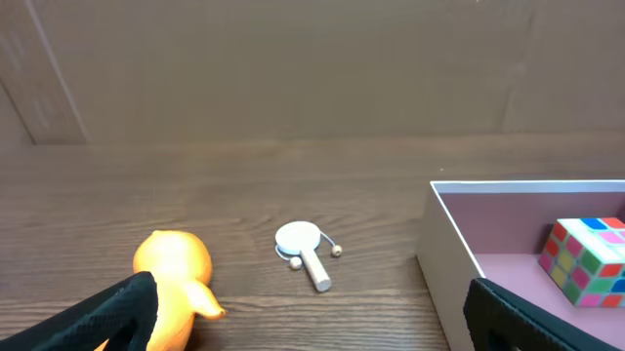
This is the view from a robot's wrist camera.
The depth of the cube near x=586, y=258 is 26.5 cm.
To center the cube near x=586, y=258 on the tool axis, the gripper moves 23.0 cm to the right and 10.7 cm down.
